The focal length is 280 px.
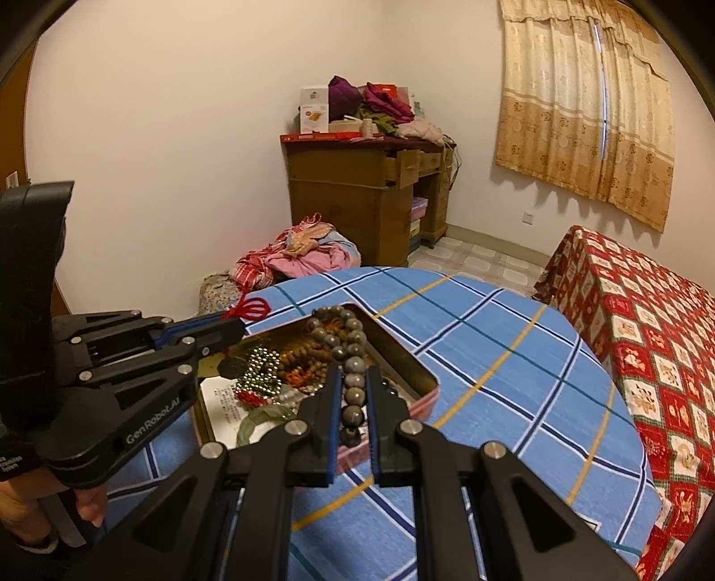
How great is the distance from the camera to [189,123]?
2.530ft

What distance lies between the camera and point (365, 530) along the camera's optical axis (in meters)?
0.151

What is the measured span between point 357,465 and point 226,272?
1.198m

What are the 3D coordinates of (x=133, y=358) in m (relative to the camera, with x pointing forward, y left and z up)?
(0.097, 0.101, -0.025)

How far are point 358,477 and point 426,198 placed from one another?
1874mm

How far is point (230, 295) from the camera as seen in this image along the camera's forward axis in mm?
1125

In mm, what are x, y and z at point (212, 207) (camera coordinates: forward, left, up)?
(1044, 602, 428)

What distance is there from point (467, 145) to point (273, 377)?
2.149 meters

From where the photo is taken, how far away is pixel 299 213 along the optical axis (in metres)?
1.429

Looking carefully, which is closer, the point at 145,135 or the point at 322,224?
the point at 145,135

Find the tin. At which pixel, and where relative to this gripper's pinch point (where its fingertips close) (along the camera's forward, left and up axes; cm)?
(429, 396), offset (7.5, -6.3, -3.6)

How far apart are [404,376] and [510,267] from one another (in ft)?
6.313

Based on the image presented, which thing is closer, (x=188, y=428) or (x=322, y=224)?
(x=188, y=428)

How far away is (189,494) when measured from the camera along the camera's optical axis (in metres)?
0.048

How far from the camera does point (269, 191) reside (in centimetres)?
127.2

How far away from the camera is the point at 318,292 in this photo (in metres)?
0.394

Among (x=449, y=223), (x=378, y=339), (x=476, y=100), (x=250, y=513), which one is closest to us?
(x=250, y=513)

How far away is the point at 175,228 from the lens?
0.933 m
